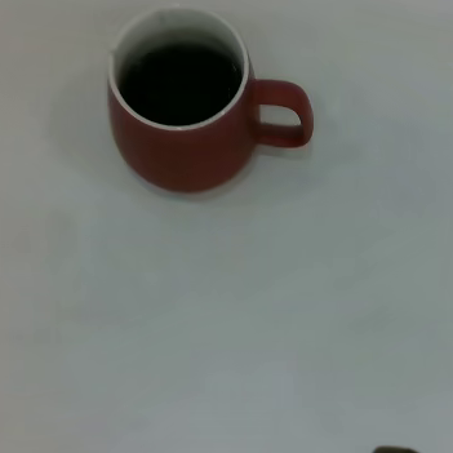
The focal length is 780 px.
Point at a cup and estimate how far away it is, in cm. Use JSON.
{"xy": [182, 138], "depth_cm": 45.2}
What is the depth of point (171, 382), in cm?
49.0
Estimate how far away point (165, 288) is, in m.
0.507
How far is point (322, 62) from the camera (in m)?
0.564
